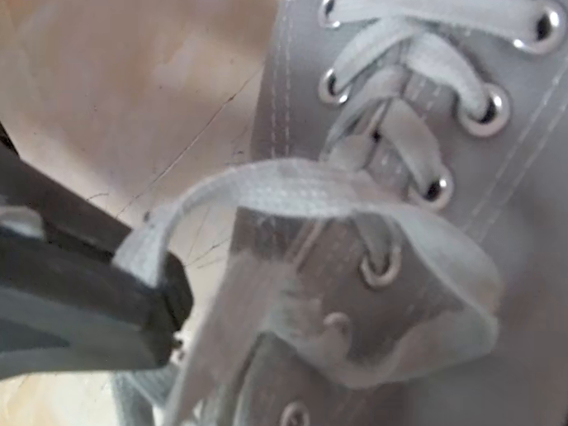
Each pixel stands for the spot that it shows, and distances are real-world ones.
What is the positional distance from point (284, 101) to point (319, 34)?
15 mm

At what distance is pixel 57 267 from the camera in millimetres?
78

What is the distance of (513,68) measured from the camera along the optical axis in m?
0.107

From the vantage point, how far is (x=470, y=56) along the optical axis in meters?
0.108

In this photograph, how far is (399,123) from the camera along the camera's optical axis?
10.5cm

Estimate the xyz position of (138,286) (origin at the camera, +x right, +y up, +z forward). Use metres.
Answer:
(-0.023, -0.010, 0.083)

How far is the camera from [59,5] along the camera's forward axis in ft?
0.733

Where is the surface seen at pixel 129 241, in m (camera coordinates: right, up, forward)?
(-0.025, -0.004, 0.085)

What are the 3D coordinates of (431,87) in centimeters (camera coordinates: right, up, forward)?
(2.5, 2.1, 10.9)

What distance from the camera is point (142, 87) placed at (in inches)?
7.73

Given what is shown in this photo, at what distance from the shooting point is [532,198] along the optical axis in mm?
107

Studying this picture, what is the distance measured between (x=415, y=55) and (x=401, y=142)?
16 millimetres

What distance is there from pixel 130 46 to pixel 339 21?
10.9cm

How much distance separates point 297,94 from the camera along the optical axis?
125 mm

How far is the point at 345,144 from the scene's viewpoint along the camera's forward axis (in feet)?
0.352
